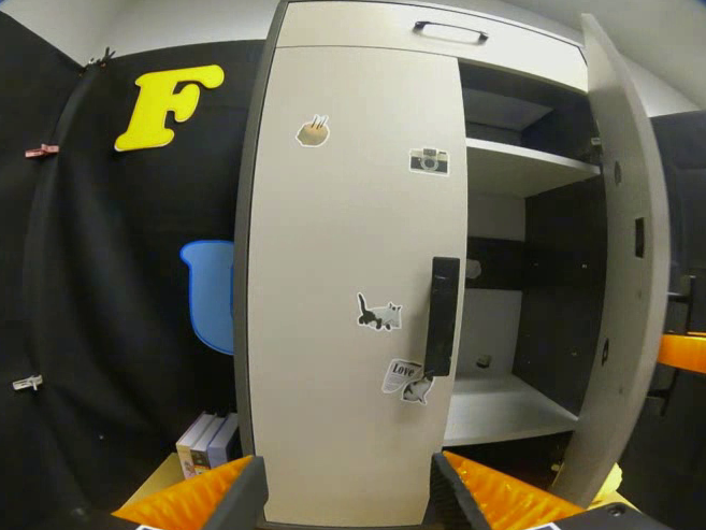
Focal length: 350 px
Looking at this photo, what's the depth of the dark vertical handle at (x=442, y=316) in cm? Tell me briefly.
Estimated at 36.0 cm.
Give me the depth of the surface at (x=142, y=473). Give it in cm. Tell me briefly.
Approximately 72.8 cm.
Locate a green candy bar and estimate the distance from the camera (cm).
I can't find the green candy bar in this picture.
Find any shelves and give the pixel.
(x=505, y=407)
